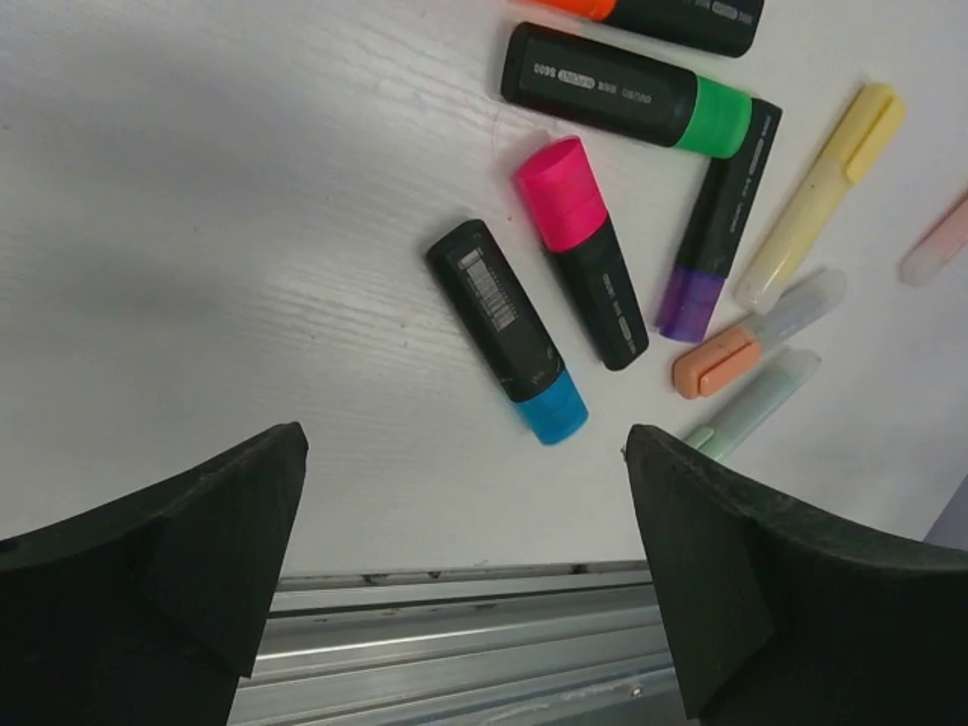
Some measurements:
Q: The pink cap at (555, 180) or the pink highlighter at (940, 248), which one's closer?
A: The pink cap.
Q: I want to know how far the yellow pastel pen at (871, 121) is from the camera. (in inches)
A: 10.7 in.
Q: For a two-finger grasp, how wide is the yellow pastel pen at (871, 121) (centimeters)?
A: 2.1 cm.
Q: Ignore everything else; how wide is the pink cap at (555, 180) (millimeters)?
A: 25 mm.
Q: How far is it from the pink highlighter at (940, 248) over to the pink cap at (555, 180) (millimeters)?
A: 297 mm.
